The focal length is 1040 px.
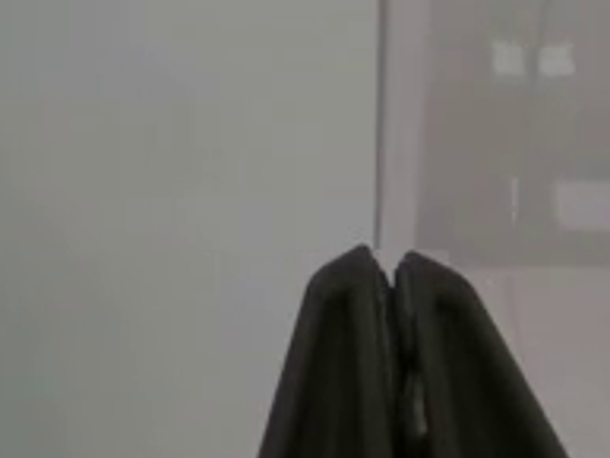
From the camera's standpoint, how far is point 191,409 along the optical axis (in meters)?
0.54

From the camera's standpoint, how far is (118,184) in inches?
18.48

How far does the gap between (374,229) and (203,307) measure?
0.311ft

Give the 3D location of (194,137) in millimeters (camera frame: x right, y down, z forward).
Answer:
(-48, -39, 455)

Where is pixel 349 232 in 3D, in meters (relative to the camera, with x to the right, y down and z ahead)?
(0.021, 0.002, 0.479)

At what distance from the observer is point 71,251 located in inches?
19.30

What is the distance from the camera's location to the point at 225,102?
445 millimetres

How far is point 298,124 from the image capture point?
1.472ft

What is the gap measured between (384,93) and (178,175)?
99 millimetres

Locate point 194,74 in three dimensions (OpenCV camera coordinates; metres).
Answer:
(-0.046, -0.064, 0.438)

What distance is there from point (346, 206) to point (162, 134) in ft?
0.29

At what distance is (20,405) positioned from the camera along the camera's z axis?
0.55m

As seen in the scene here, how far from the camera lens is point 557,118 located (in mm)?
1090

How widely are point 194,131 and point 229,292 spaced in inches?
3.45

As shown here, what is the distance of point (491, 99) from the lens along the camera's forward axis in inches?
42.43

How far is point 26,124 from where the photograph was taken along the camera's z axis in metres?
0.45
